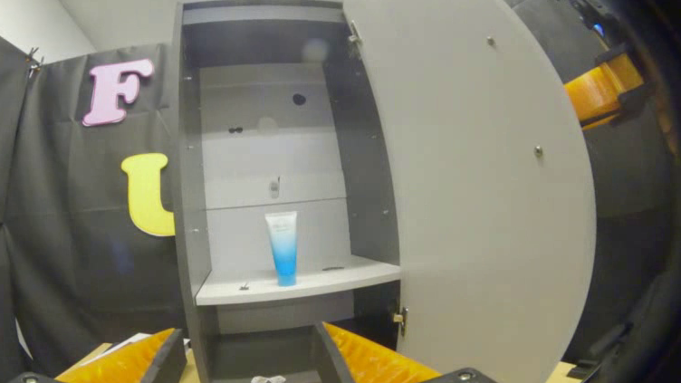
> Say the depth of the spot at pixel 132,301. Tell me briefly.
Close to 74.5 cm.
> How much distance lies between the spot at pixel 295,45 and the spot at pixel 132,301, point to point? Tell me briefly.
Just about 107.7 cm.
> What's the distance between the spot at pixel 146,81 and the spot at pixel 254,284? Tell me briefly.
I'd say 105.8 cm.
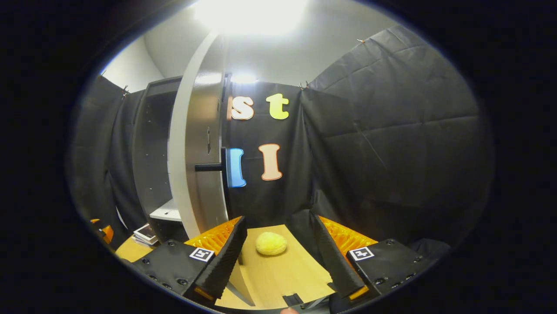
> Say the depth of the spot at pixel 377,131. Tell me briefly.
Close to 50.2 cm.
> How much distance lies between the spot at pixel 243,63 and the spot at pixel 320,204, point to point? Tell me briefly.
Just about 167.5 cm.
> What's the distance between the spot at pixel 377,131 and the spot at pixel 365,141? Tell me briefly.
I'd say 9.5 cm.
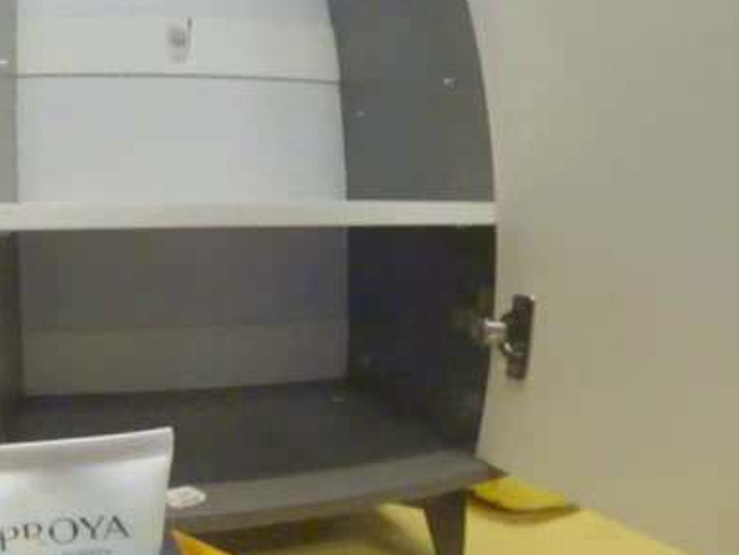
> Say the depth of the spot at pixel 501,321. Tell me briefly.
Close to 44.5 cm.
> How much distance lies between the spot at pixel 501,321 and the spot at pixel 223,73, point to point? Tell me briefly.
Just about 43.2 cm.
> What's the distance between the spot at pixel 102,104 and the spot at pixel 542,304? Tell me briefly.
I'd say 47.9 cm.
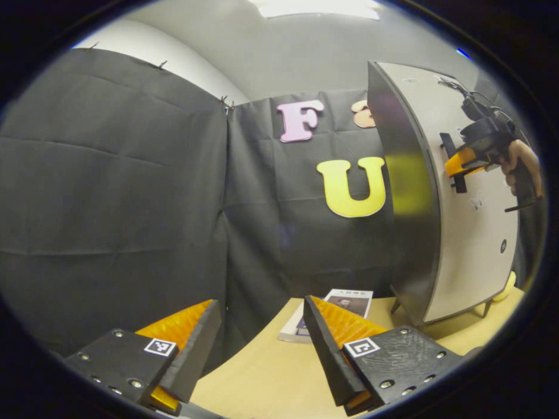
> Say the depth of the spot at pixel 161,229. Tell me briefly.
Close to 65.2 cm.
> How much distance lies between the spot at pixel 211,298 and the spot at pixel 220,239, point to point? Tell me briefly.
Just about 36.1 cm.
> What's the distance between the spot at pixel 246,70 and the spot at pixel 120,203? Tell me briefly.
I'd say 255.4 cm.
